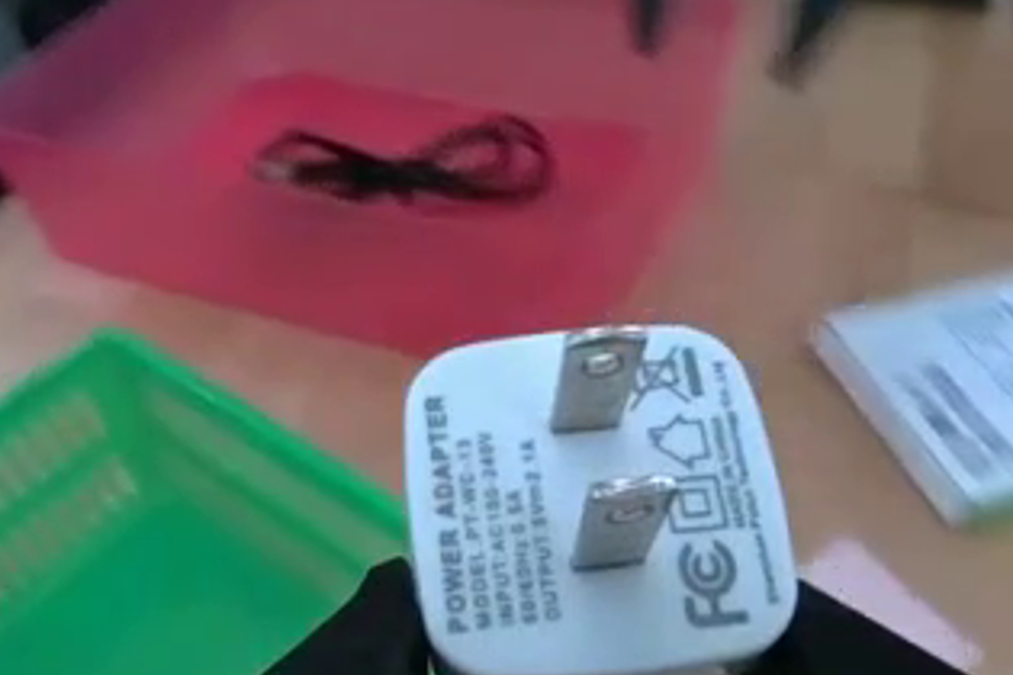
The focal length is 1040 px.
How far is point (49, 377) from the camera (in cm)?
29.1
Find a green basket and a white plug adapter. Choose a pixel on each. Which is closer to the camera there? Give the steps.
Green basket: at (85, 593), depth ≈ 30.7 cm
White plug adapter: at (602, 515), depth ≈ 8.0 cm
Compare the depths: 8.0 < 30.7
Closer to the camera: white plug adapter
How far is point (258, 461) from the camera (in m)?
0.280
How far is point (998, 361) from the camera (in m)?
0.328
